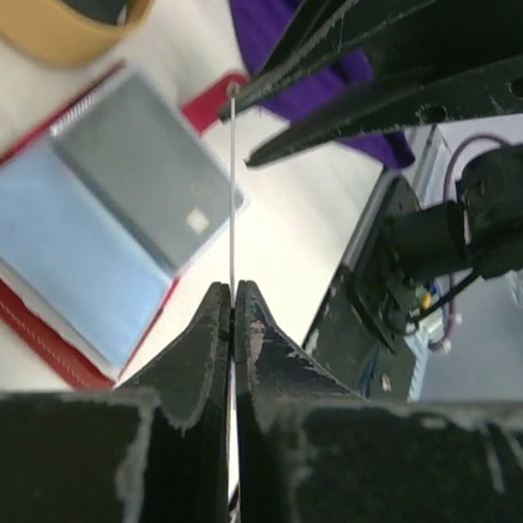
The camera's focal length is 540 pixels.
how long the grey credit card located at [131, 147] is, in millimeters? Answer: around 92 millimeters
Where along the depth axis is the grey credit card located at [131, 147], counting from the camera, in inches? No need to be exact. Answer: around 10 inches
